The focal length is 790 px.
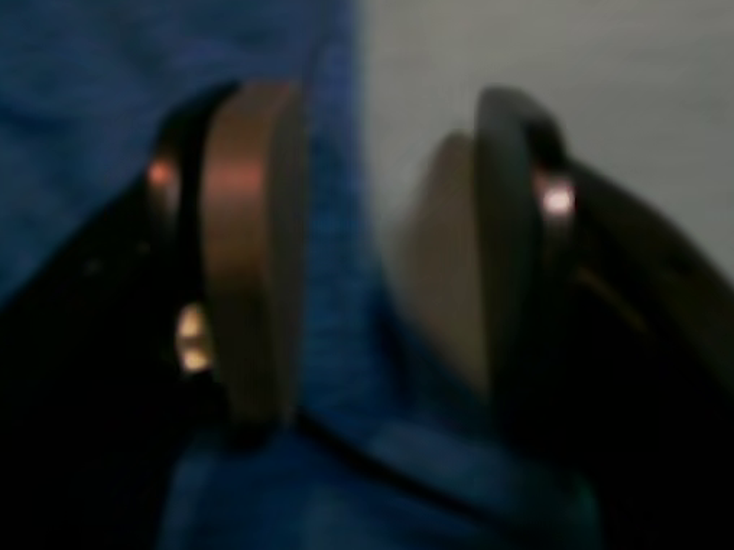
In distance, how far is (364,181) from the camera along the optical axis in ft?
0.41

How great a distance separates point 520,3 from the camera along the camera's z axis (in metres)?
0.12

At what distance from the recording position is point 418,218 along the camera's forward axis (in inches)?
4.71

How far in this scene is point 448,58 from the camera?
0.400ft

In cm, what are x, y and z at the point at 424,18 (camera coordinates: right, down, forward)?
(0.9, -4.1, 12.4)

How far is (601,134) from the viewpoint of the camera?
11.3 centimetres

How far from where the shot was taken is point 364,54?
5.01 inches

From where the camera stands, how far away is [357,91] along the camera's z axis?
12.7cm

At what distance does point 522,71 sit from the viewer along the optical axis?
0.385ft

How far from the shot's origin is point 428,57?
123 millimetres
